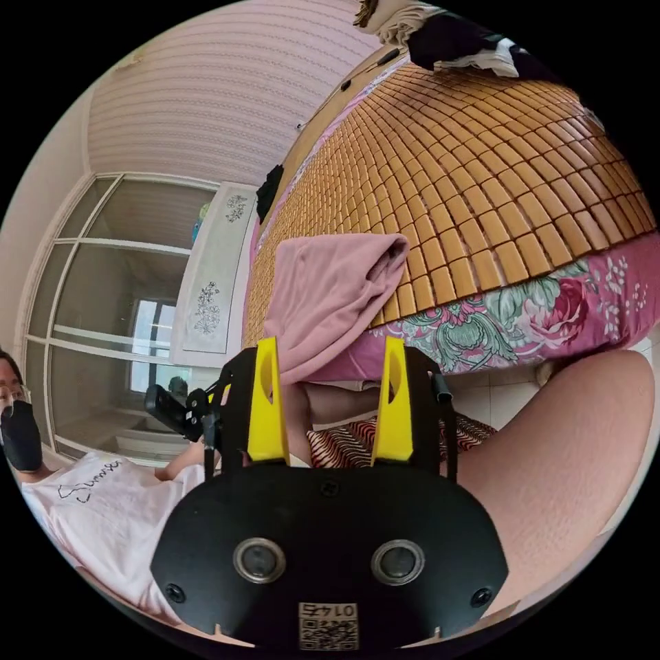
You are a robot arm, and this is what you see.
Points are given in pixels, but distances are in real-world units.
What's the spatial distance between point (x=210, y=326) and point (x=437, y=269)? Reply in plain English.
The segment joining point (x=210, y=326) and point (x=437, y=269) has a length of 141.2 cm.

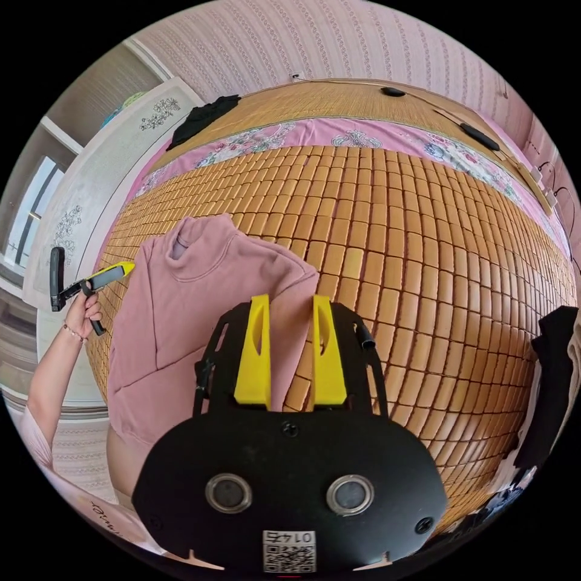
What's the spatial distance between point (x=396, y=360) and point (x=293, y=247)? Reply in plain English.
The segment joining point (x=396, y=360) and point (x=293, y=247) has a length of 17.3 cm.

